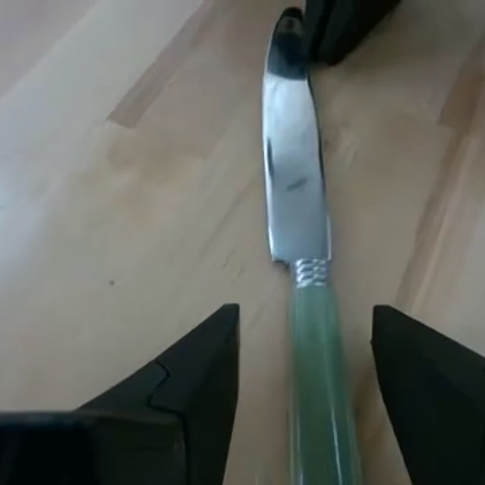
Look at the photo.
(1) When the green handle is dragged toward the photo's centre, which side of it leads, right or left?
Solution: left
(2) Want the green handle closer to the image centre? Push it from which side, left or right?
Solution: right
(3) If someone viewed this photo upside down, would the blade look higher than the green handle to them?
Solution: no
